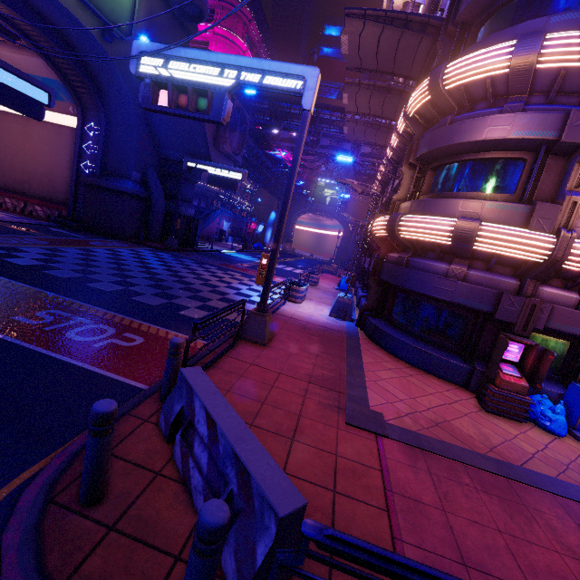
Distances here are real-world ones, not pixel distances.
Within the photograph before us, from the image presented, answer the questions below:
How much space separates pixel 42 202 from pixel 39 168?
2.97 m

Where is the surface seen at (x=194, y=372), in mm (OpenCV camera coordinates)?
(-1363, 1169, 4133)

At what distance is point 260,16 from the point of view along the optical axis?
61.2 meters

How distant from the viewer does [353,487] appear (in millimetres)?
3938

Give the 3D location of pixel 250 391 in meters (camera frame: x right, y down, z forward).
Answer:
(-0.76, 1.98, 5.62)

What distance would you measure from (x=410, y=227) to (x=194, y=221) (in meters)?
23.3

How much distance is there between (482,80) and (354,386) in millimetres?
9337

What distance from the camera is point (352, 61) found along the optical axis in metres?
15.1

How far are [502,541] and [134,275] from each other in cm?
1406

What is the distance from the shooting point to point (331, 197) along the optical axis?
6912 cm

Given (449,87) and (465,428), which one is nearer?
(465,428)

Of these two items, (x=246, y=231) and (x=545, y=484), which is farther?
(x=246, y=231)

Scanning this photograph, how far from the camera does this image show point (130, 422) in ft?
13.5

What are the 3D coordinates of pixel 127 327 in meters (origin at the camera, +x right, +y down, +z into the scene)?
(-4.24, 0.98, 7.57)

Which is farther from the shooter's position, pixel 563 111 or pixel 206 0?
pixel 206 0

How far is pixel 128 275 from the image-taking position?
41.5 ft

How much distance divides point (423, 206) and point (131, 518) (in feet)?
34.3

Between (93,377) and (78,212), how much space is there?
80.6 feet

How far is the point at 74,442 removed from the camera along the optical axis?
3.56 m

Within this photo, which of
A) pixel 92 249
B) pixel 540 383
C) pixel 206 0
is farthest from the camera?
pixel 206 0

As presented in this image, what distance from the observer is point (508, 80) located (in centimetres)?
800

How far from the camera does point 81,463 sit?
3316mm

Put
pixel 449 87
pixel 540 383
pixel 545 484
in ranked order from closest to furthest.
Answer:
pixel 545 484 → pixel 540 383 → pixel 449 87
